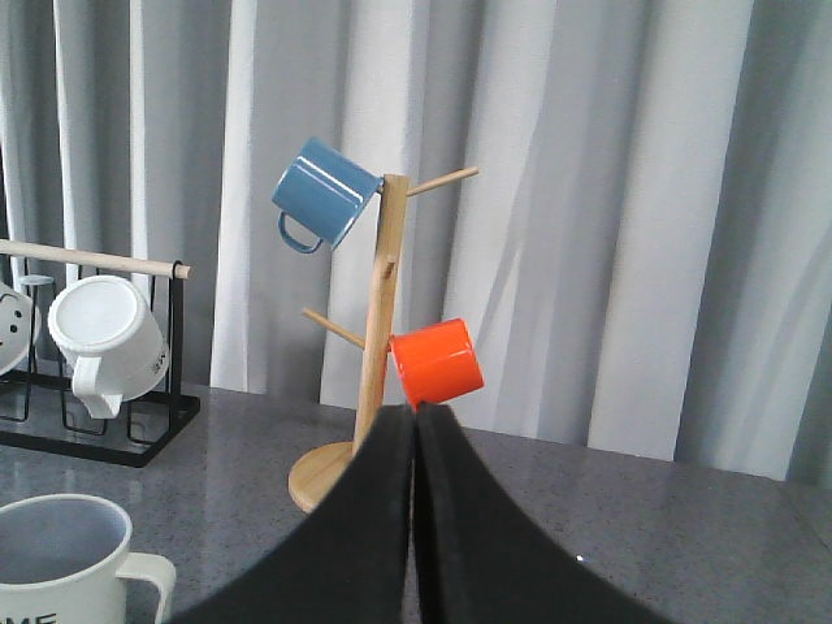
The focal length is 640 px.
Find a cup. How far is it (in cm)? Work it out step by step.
Position in the image: (325, 189)
Endpoints: (283, 174), (351, 223)
Size in the image = √((351 - 283)² + (223 - 174)²) = 84 px
Actual size ≈ 6.6 cm
Distance from the camera = focal length · actual size / size in the image = 640 · 6.6 / 84 = 50.3 cm
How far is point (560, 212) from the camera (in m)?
0.669
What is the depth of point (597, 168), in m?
0.669
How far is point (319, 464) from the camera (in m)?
0.608
